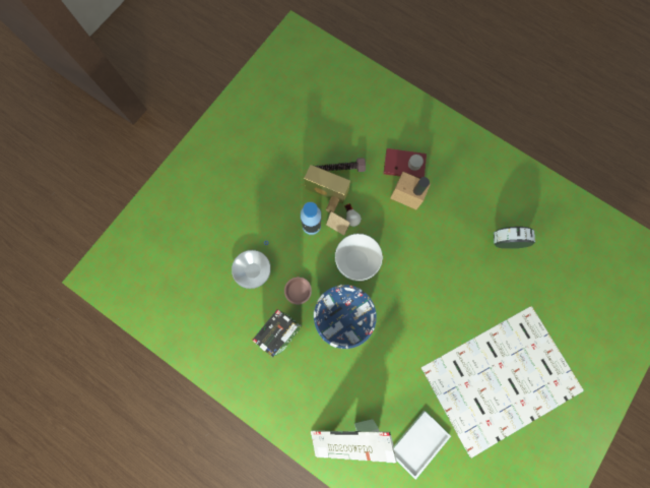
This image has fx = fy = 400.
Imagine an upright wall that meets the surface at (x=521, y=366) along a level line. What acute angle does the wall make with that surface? about 90 degrees
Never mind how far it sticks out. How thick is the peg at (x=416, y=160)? about 3.2 cm
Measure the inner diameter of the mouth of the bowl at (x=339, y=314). about 12.5 cm
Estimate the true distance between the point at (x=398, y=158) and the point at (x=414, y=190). about 12.9 cm
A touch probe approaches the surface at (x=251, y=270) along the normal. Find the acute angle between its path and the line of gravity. about 1 degree
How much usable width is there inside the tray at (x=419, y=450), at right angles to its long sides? about 6.5 cm
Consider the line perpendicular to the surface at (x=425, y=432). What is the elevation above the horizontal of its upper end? about 90 degrees
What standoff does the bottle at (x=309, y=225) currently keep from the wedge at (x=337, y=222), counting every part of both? about 1.3 cm
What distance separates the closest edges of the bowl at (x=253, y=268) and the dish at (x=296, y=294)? about 4.3 cm
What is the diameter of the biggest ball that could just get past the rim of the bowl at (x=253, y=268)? about 8.5 cm
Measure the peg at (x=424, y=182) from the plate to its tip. about 5.7 cm
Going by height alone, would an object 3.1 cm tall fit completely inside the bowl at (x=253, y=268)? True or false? false
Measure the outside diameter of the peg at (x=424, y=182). about 2.3 cm
